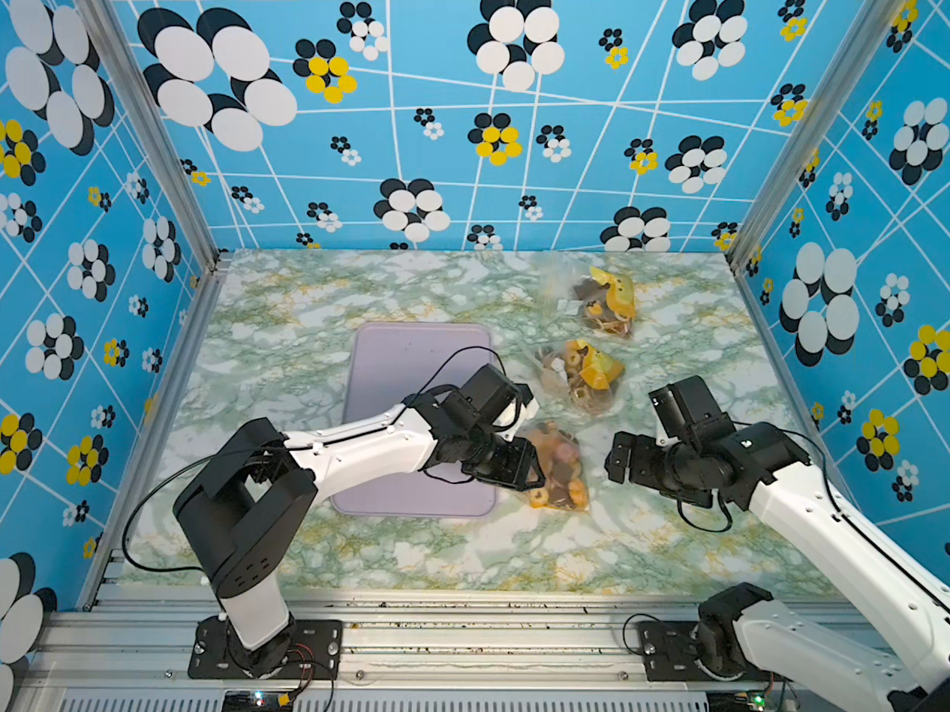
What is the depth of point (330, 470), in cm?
49.8
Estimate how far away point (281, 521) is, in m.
0.447
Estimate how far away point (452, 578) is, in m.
0.816
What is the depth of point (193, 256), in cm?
122.3
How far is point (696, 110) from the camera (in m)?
0.997
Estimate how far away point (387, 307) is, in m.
1.142
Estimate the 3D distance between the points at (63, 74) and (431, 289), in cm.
71.3
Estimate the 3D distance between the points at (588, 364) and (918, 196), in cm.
53.5
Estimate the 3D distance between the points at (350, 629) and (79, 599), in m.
0.429
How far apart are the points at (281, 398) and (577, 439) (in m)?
0.528
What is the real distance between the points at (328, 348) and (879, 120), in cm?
100.8
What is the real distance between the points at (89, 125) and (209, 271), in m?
0.444
